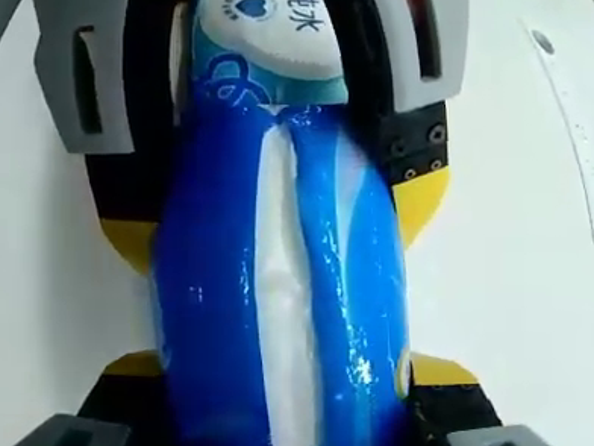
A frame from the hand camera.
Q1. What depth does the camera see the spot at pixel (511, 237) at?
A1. Approximately 0.196 metres

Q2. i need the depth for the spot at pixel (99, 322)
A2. Approximately 0.142 metres

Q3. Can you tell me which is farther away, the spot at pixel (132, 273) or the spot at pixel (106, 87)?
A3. The spot at pixel (132, 273)

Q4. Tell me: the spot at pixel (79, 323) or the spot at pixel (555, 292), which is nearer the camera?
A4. The spot at pixel (79, 323)

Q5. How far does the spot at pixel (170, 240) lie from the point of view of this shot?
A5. Approximately 0.079 metres

